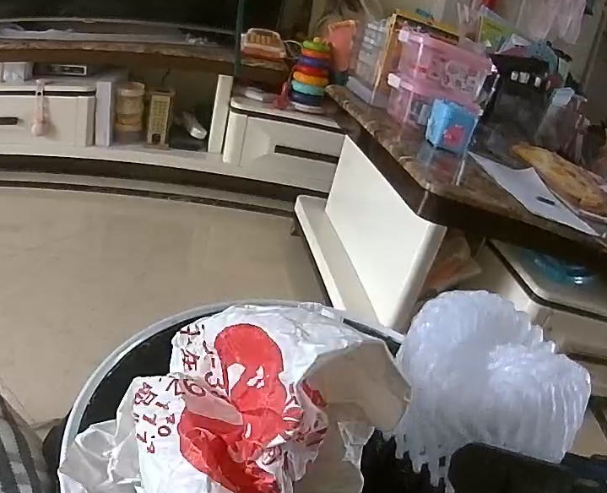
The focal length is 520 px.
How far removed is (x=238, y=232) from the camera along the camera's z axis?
4.903ft

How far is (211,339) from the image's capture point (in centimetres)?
10.7

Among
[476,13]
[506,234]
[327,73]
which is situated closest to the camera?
[506,234]

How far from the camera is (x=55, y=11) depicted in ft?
4.778

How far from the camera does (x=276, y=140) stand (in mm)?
1584

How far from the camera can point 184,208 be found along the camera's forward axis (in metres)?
1.552

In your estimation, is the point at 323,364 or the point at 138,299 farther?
the point at 138,299

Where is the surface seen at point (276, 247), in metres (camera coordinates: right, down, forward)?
(-0.075, 0.004, 1.465)

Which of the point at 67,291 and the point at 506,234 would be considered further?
the point at 67,291

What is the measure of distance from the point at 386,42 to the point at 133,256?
809mm

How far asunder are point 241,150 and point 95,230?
0.509 meters

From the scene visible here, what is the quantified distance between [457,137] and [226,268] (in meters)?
0.656

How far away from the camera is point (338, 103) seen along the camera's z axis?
4.035 ft

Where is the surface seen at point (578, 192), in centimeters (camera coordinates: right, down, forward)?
(60.6, -15.6, 104.1)

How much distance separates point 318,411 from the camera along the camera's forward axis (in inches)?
3.59

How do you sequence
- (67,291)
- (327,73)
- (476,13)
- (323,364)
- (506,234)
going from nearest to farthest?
(323,364) → (506,234) → (67,291) → (476,13) → (327,73)

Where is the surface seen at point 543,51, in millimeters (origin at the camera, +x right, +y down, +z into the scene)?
(674, -582, 1280)

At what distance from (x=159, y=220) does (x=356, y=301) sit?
0.670 m

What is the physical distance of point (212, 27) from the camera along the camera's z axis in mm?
1562

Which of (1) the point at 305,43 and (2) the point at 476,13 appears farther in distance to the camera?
(1) the point at 305,43

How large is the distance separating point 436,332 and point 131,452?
10.0 centimetres

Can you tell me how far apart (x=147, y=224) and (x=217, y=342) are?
138.5 cm

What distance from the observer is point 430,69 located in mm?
1026
